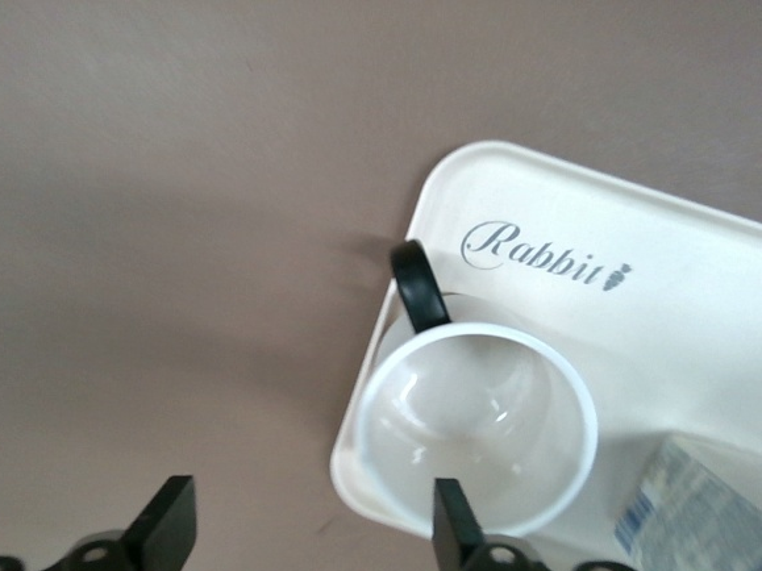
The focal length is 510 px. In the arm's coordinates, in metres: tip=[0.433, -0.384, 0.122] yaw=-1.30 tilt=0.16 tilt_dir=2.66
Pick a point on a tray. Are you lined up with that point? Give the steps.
Tray: pixel (632, 276)
Spot straight below the gripper: (352, 382)
Gap right in the picture ≈ 0.145 m
Gap up in the picture ≈ 0.060 m
Picture right, in the arm's axes = (cos(yaw), sin(yaw)) = (cos(-1.30), sin(-1.30)) = (0.267, -0.964)
Picture up, in the arm's axes = (-sin(yaw), cos(yaw)) = (0.964, 0.267)
Move = gap right * picture right + gap up * picture up = 0.145 * (0.267, -0.964) + 0.060 * (0.964, 0.267) = (0.097, -0.124) m
Goal = tip + move = (0.433, -0.384) + (0.097, -0.124) = (0.530, -0.508) m
Distance to move = sqrt(0.097^2 + (-0.124)^2) = 0.157 m
Lined up (within 0.02 m)? 0.157 >= 0.02, so no
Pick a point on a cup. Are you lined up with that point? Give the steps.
Cup: pixel (467, 400)
Spot straight below the gripper: (352, 382)
Gap right in the picture ≈ 0.064 m
Gap up in the picture ≈ -0.007 m
Picture right, in the arm's axes = (cos(yaw), sin(yaw)) = (cos(-1.30), sin(-1.30)) = (0.267, -0.964)
Picture up, in the arm's axes = (-sin(yaw), cos(yaw)) = (0.964, 0.267)
Move = gap right * picture right + gap up * picture up = 0.064 * (0.267, -0.964) + (-0.007) * (0.964, 0.267) = (0.010, -0.064) m
Goal = tip + move = (0.433, -0.384) + (0.010, -0.064) = (0.443, -0.448) m
Distance to move = sqrt(0.010^2 + (-0.064)^2) = 0.065 m
Lined up (within 0.02 m)? 0.065 >= 0.02, so no
